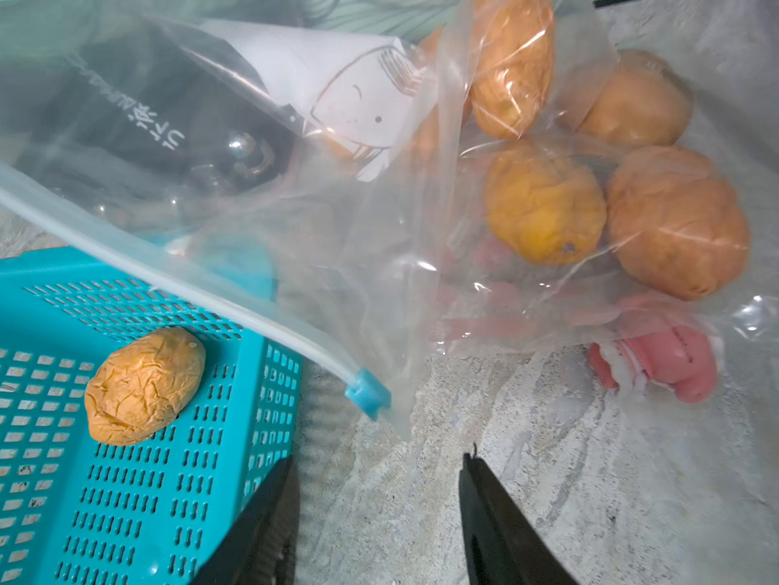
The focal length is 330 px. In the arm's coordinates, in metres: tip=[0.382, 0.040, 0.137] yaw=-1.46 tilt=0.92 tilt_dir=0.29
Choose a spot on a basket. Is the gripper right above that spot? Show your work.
Basket: pixel (34, 504)
Spot straight below the gripper: (430, 464)
Offset right in the picture ≈ -0.307 m
Offset up in the picture ≈ -0.032 m
Picture right, in the arm's axes = (cos(yaw), sin(yaw)) = (cos(-1.46), sin(-1.46)) = (0.111, -0.994)
Picture up, in the arm's axes = (-sin(yaw), cos(yaw)) = (0.994, 0.111)
Move = offset right * picture right + offset up * picture up = -0.307 * (0.111, -0.994) + (-0.032) * (0.994, 0.111) = (-0.066, 0.302) m
New position = tip + move = (0.382, 0.040) + (-0.066, 0.302) = (0.316, 0.342) m
Length of the move = sqrt((-0.066)^2 + 0.302^2) = 0.309 m
Lined up (within 0.02 m)? 0.309 >= 0.02, so no
